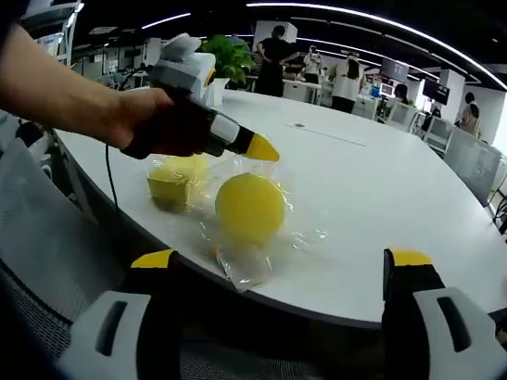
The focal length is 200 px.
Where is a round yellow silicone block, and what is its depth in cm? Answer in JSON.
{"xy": [250, 209], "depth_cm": 21.5}
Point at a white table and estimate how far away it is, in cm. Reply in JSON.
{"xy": [382, 198], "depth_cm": 35.2}
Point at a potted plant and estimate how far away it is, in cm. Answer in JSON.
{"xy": [226, 55], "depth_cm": 70.4}
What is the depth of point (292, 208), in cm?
29.8
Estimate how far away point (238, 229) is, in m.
0.22
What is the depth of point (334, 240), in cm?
24.7
